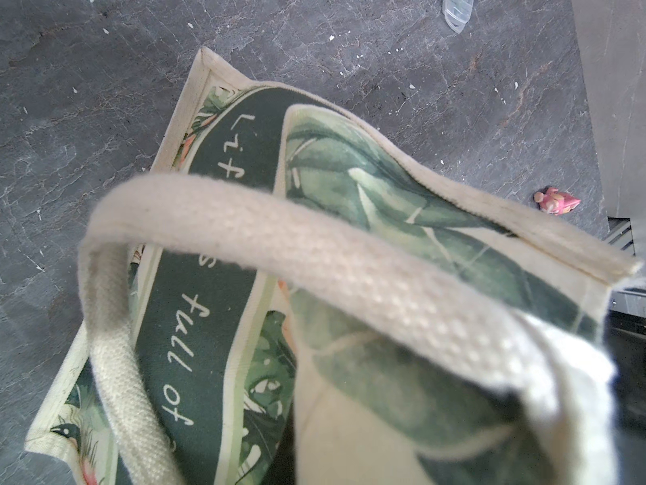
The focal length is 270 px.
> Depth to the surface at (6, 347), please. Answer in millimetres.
228 millimetres
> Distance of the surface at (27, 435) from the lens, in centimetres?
23.6 centimetres
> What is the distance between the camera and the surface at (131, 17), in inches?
9.5 inches
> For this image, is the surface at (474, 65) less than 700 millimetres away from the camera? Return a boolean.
true
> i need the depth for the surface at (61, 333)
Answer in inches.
9.5 inches
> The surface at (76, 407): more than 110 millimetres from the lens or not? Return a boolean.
true
